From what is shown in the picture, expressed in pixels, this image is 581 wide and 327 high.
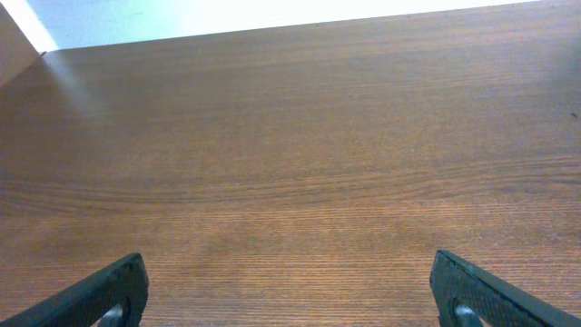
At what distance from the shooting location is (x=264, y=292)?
22.2 centimetres

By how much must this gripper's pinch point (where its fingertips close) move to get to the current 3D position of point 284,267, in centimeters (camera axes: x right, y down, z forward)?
(-0.5, 4.8, 13.8)

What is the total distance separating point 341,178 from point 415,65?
235 millimetres

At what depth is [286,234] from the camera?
0.253 m

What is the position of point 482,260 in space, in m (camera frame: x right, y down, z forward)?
(0.144, 0.072, 0.220)

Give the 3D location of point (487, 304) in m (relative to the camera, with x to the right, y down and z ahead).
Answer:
(0.047, 0.034, 0.070)

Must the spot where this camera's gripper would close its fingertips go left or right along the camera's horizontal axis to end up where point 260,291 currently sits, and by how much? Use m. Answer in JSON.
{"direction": "left", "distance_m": 0.023}

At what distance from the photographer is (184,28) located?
0.577 metres

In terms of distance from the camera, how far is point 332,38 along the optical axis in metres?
0.504

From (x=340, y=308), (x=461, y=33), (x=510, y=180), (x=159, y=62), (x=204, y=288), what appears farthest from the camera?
(x=159, y=62)

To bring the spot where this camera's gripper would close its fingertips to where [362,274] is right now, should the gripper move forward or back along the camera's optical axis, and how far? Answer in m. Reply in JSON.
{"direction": "forward", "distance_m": 0.127}

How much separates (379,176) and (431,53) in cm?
26.3

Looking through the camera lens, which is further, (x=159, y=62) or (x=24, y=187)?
(x=159, y=62)

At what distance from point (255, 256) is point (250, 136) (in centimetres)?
15.2

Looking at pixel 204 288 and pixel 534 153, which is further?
pixel 534 153

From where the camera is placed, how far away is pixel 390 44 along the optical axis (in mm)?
469

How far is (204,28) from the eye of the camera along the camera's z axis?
57.6cm

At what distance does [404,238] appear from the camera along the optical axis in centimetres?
23.9

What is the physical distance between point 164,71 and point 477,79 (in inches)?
18.46

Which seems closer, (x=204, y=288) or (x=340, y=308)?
(x=340, y=308)

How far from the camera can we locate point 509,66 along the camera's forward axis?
0.390 m

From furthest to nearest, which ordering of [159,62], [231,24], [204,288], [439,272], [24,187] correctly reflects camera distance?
1. [231,24]
2. [159,62]
3. [24,187]
4. [204,288]
5. [439,272]

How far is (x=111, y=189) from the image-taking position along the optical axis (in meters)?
0.313

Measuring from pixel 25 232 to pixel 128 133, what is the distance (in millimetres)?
150

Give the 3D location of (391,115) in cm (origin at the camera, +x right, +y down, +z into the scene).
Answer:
(11.8, -5.7, 34.6)

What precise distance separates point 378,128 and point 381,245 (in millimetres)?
146

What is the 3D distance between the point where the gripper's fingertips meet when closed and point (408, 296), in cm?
15.4
